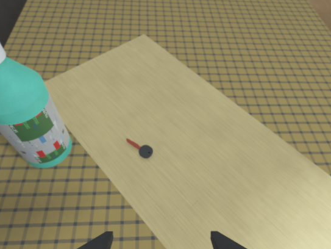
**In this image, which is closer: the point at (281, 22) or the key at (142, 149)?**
key at (142, 149)

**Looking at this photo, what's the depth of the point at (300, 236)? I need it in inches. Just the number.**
12.3

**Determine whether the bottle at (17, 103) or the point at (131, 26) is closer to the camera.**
bottle at (17, 103)

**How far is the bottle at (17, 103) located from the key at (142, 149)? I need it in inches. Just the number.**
7.0

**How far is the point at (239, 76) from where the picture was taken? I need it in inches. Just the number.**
18.9

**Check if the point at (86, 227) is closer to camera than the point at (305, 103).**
Yes

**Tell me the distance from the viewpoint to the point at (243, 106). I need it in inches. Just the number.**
17.1

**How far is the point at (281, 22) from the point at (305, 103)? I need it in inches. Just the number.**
10.2

